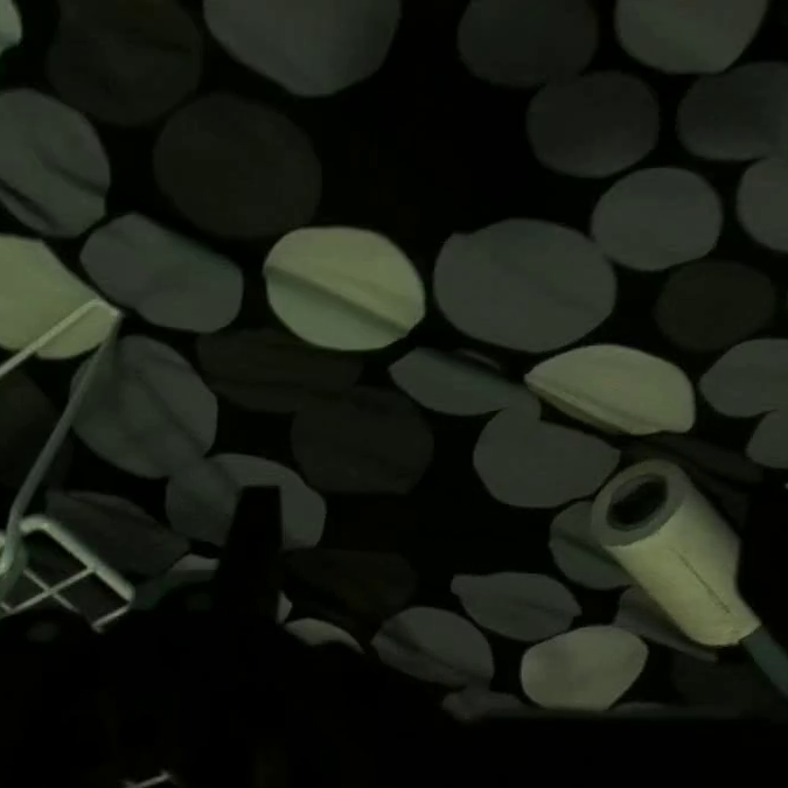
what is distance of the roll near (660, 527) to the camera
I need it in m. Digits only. 0.472
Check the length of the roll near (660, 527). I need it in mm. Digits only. 122
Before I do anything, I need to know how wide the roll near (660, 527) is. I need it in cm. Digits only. 5.9
